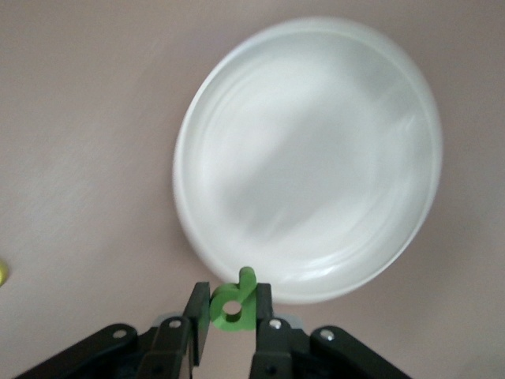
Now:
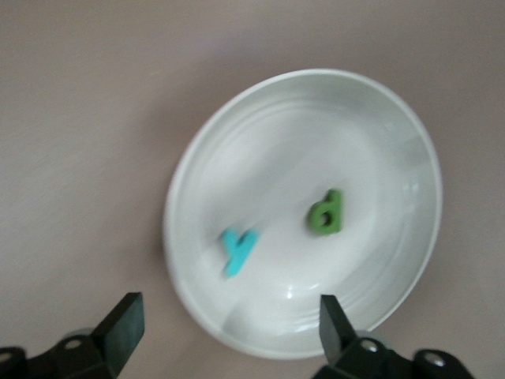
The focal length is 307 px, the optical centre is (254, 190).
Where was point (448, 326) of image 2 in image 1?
[461, 272]
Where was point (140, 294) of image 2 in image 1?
on the gripper
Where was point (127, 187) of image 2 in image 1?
[140, 156]
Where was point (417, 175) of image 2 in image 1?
[411, 122]
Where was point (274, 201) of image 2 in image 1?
[275, 159]
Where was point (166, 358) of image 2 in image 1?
hidden
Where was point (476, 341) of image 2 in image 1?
[493, 286]
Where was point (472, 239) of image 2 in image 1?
[478, 184]
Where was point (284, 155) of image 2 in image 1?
[279, 115]
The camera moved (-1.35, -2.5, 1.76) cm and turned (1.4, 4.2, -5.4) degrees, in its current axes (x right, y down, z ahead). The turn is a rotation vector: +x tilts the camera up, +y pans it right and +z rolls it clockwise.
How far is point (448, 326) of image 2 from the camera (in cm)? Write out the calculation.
Match in image 1: (461, 272)
Lens distortion: small
With the camera's turn undone = (461, 272) rotated by (-1.4, -4.2, 5.4) degrees = (423, 294)
Parallax in y = 294 - 326 = -32 px
Pixels from centre = 294 - 190 = 104 px
Depth = (focal length * move down - pixels from centre * move ahead) / parallax = (307 * (-2.5) - 104 * 1.76) / (-32) = (-767.5 - 183.04) / (-32) = -950.54 / (-32) = 29.7 cm
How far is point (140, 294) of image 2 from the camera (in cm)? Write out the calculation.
Match in image 1: it moves with the camera, so can't triangulate
Estimated depth: about 14.7 cm
